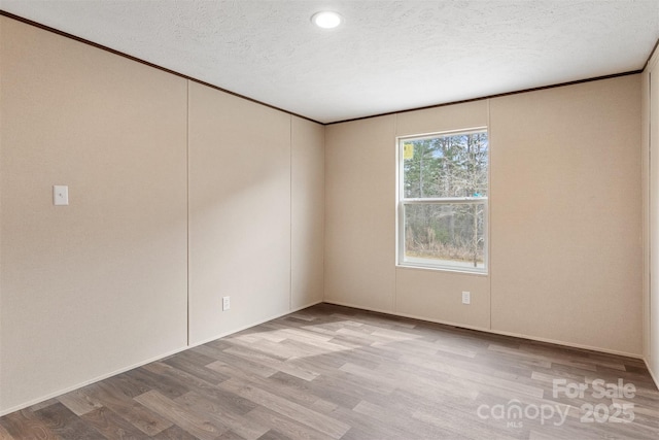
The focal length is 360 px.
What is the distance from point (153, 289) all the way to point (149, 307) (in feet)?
0.49

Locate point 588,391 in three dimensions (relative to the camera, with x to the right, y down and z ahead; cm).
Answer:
(176, 116, 245)

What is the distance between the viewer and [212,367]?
2836mm

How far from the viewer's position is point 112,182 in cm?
266

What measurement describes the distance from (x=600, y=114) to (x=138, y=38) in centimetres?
373

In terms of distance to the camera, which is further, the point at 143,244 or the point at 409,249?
the point at 409,249

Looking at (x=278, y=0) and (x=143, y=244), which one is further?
(x=143, y=244)

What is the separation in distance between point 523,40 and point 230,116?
2564 mm

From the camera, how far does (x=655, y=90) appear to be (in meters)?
2.57

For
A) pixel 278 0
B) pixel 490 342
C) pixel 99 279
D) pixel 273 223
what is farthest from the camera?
pixel 273 223

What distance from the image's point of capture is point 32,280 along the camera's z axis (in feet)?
7.43

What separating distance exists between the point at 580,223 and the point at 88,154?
4.02 metres

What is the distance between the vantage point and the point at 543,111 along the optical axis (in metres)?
3.37

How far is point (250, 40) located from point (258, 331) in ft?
8.74

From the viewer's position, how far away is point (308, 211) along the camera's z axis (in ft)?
15.2

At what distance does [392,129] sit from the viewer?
4.27 metres

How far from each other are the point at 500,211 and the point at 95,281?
3.56m

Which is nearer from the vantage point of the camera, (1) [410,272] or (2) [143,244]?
(2) [143,244]

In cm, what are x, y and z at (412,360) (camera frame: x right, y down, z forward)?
(68, 116, 297)

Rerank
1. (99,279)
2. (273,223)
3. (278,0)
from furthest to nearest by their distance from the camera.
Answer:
(273,223), (99,279), (278,0)

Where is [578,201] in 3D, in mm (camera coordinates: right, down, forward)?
(2224, -166, 3225)

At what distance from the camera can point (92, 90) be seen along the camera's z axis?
2.55 metres

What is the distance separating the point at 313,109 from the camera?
4.19 m
